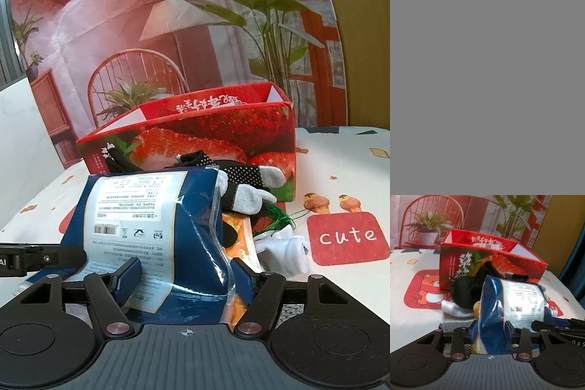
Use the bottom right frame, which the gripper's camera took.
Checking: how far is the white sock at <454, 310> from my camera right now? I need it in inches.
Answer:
Approximately 8.7 inches.
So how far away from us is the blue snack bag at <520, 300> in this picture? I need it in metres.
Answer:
Approximately 0.178 metres.
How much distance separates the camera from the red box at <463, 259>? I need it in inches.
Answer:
Approximately 9.9 inches.
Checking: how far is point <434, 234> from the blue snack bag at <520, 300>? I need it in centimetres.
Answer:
Approximately 66.9 centimetres.
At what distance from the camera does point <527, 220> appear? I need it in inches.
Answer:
Approximately 24.0 inches.
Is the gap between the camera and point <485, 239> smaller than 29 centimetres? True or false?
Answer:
False.
